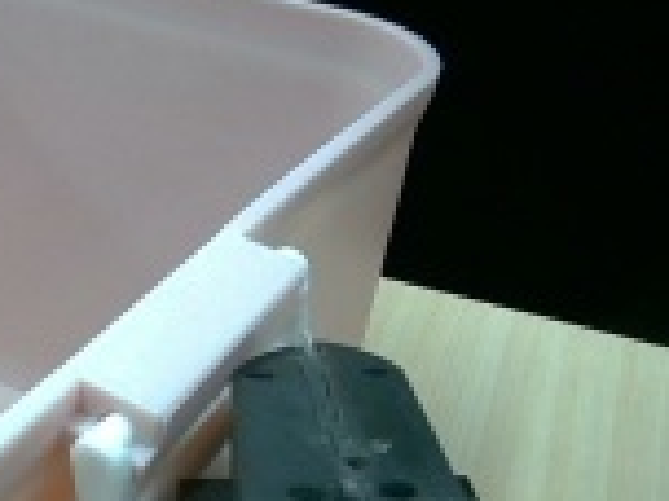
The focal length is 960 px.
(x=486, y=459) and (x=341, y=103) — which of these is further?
(x=486, y=459)

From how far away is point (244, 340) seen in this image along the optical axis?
89 millimetres

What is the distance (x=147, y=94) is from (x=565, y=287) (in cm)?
68.5

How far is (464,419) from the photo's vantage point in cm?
29.4

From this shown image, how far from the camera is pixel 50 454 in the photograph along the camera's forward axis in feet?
0.248

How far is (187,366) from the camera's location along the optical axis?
82 mm

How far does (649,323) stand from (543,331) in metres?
0.542

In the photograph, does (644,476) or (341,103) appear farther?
(644,476)

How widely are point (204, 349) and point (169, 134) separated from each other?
0.455 feet

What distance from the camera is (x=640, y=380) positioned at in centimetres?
32.5

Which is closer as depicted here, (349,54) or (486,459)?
(349,54)

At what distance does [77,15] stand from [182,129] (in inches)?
1.34

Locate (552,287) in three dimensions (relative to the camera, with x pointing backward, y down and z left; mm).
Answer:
(-857, 35, -187)

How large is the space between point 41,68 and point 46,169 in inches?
0.99

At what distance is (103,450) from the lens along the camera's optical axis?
74mm

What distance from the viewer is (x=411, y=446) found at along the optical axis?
0.083 metres

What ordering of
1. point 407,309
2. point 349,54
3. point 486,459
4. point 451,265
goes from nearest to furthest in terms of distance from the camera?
point 349,54 → point 486,459 → point 407,309 → point 451,265

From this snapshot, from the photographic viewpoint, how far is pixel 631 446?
11.57 inches

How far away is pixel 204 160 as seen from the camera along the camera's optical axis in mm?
216

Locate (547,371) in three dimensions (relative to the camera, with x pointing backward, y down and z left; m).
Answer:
(-0.322, 0.041, -0.070)

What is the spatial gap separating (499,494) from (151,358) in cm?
20.4

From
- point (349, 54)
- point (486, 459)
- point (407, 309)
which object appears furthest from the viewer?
point (407, 309)

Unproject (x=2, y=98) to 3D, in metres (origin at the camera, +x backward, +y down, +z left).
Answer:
(-0.231, -0.037, 0.081)
